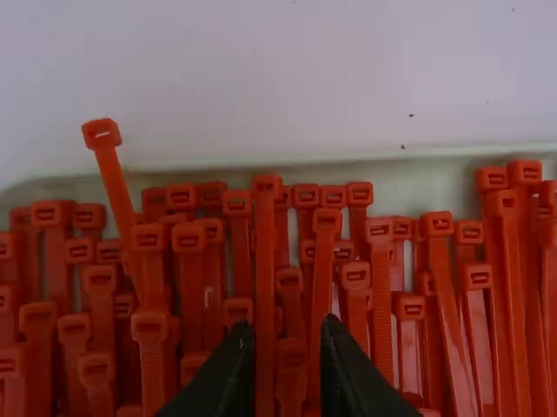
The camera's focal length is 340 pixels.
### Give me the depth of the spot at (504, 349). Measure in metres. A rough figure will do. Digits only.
0.11

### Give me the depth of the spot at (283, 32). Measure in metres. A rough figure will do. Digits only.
0.13

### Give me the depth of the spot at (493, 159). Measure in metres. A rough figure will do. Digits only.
0.12

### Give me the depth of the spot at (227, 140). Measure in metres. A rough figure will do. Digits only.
0.12

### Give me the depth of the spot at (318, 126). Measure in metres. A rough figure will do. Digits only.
0.13

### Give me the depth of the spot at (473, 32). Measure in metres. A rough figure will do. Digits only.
0.13

